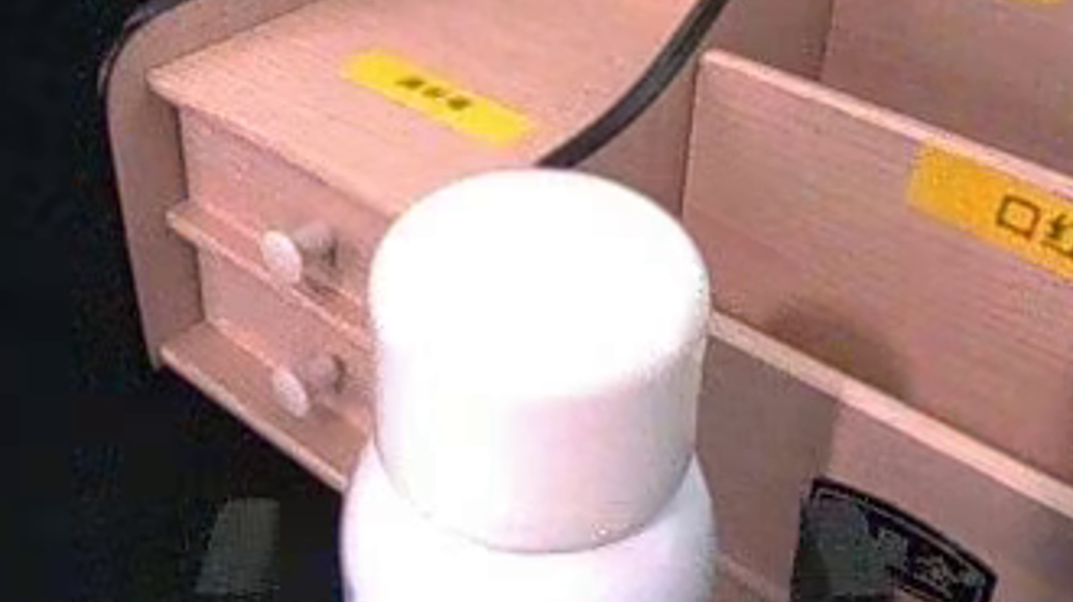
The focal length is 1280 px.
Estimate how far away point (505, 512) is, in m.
0.13
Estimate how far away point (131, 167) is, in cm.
30.1
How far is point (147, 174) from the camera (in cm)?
30.5
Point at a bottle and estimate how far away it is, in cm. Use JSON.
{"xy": [528, 509], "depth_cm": 12.8}
